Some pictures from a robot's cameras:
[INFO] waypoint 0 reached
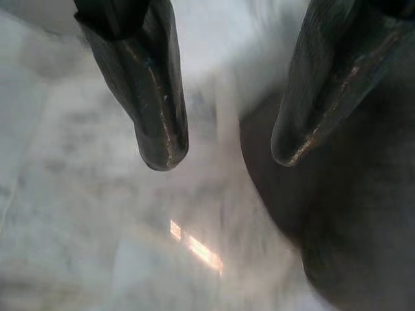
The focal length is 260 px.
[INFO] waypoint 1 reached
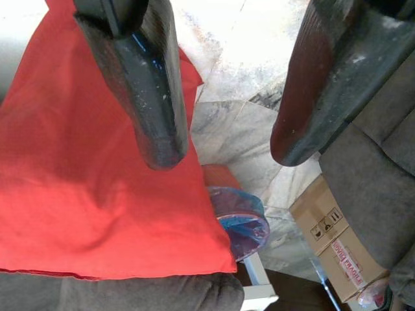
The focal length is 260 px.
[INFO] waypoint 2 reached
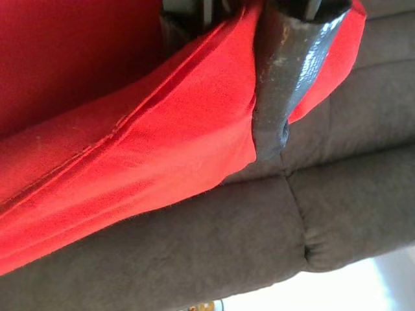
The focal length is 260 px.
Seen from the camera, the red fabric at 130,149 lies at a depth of 5.8 centimetres.
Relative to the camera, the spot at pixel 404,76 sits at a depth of 59.9 centimetres.
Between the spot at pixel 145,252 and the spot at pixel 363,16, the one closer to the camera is the spot at pixel 363,16.
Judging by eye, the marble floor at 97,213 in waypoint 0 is 77.7 centimetres from the camera.
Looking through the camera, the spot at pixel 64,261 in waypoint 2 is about 42.4 centimetres away.
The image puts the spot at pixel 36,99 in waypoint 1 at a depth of 32.8 centimetres.
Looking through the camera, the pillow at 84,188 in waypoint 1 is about 27.3 centimetres away.
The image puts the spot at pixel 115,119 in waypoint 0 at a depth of 65.9 centimetres.
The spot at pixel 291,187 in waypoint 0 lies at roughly 35.4 centimetres from the camera.
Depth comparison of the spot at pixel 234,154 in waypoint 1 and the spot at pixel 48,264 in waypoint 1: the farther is the spot at pixel 234,154 in waypoint 1.
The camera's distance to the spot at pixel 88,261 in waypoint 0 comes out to 82.6 centimetres.
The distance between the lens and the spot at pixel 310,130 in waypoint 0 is 7.6 centimetres.
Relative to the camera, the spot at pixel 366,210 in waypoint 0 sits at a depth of 23.4 centimetres.
